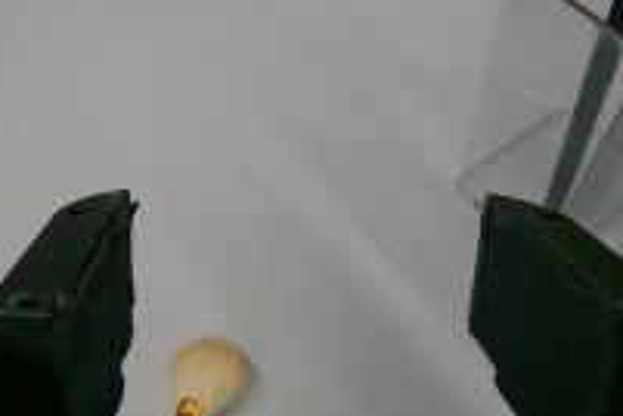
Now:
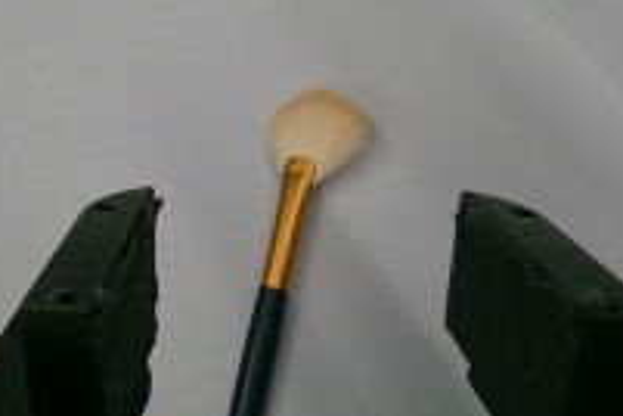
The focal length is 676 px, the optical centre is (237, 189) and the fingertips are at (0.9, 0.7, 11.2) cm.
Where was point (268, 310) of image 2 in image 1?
out of view
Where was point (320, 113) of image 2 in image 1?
[208, 358]
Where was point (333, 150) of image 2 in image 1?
[218, 392]
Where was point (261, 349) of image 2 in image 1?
out of view
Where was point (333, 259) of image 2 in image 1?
out of view
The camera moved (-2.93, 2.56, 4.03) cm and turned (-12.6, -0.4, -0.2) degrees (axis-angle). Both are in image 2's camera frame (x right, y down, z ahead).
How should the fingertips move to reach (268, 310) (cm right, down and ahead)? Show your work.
Same point in image 1: out of view, so can't triangulate
Estimated depth ≈ 16.4 cm
Right of the camera = (x − centre x) × depth / focal length = (268 − 237) × 16.4 / 676 = 0.8 cm
Down from the camera = (y − centre y) × depth / focal length = (310 − 189) × 16.4 / 676 = 2.9 cm
From the fingertips = (right, down, depth) − fingertips = (0.8, 2.9, 16.4) − (0.9, 0.7, 11.2) = (-0.1, 2.2, 5.2) cm
Would the fingertips close on that exact spot? no
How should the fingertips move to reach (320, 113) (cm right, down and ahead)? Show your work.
Same point in image 1: (208, 358)
Lens distortion: small
With the camera's turn undone = (208, 358) rotated by (12.6, 0.4, 0.2) degrees = (213, 206)
Shift in x = 213 − 320 = -107 px
Pixels from centre = 213 − 237 = -24 px
Depth = (focal length × move right − pixels from centre × move ahead) / shift = (676 × (-2.93) − (-24) × 4.03) / (-107) = (-1980.68 − (-96.72)) / (-107) = -1883.96 / (-107) = 17.6 cm
Right of the camera = (x − centre x) × depth / focal length = (320 − 237) × 17.6 / 676 = 2.2 cm
Down from the camera = (y − centre y) × depth / focal length = (113 − 189) × 17.6 / 676 = -2.0 cm
From the fingertips = (right, down, depth) − fingertips = (2.2, -2.0, 17.6) − (0.9, 0.7, 11.2) = (1.3, -2.7, 6.4) cm
Would the fingertips close on that exact spot? no
